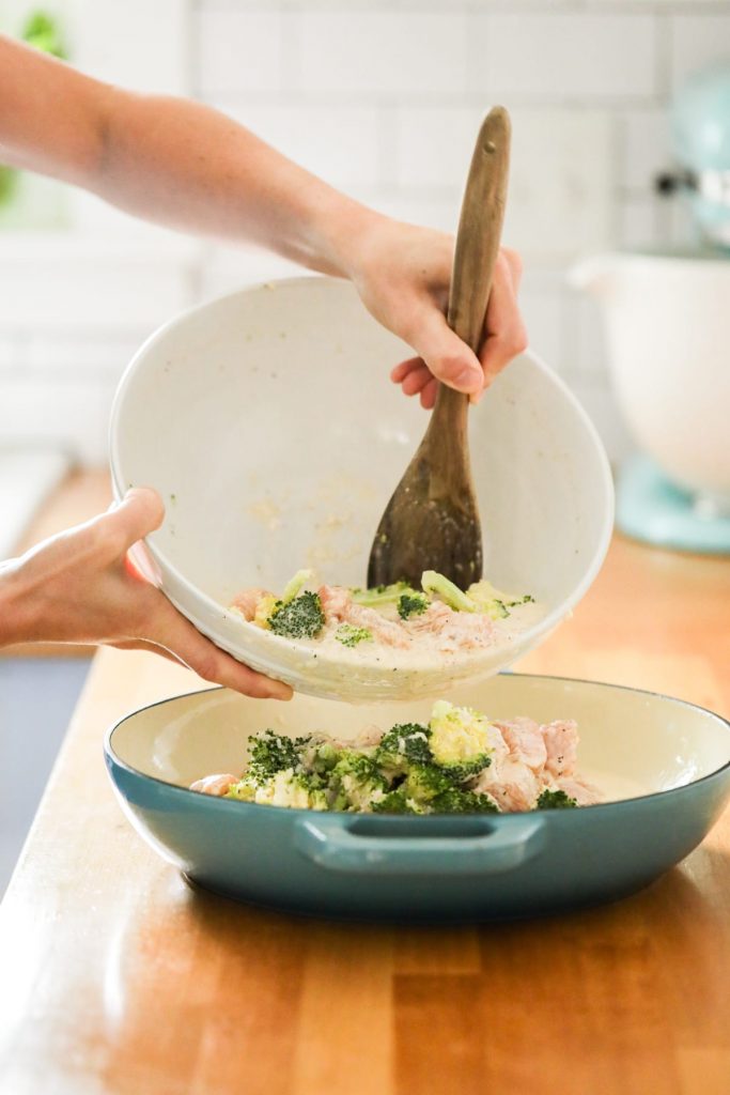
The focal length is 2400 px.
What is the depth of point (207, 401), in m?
1.352
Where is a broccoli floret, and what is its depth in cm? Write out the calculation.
Position in the image: (460, 740)
Edges: (443, 699), (472, 774)
Apparent size = sqrt((472 - 443)**2 + (774 - 699)**2) = 80 px
Physical size ~ 3.8 cm
Depth = focal length * physical size / apparent size = 2400 * 3.8 / 80 = 114.0 cm
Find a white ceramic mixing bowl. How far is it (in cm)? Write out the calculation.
Position in the image: (329, 469)
Edges: (115, 413), (605, 544)
Apparent size = sqrt((605 - 115)**2 + (544 - 413)**2) = 507 px
Physical size ~ 28.6 cm
Depth = focal length * physical size / apparent size = 2400 * 28.6 / 507 = 135.4 cm
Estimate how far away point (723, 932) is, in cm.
110.7
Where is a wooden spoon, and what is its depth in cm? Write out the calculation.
Position in the image: (444, 448)
Edges: (417, 586), (499, 106)
Apparent size = sqrt((499 - 417)**2 + (586 - 106)**2) = 487 px
Physical size ~ 25.9 cm
Depth = focal length * physical size / apparent size = 2400 * 25.9 / 487 = 127.6 cm
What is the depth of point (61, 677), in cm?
169.3
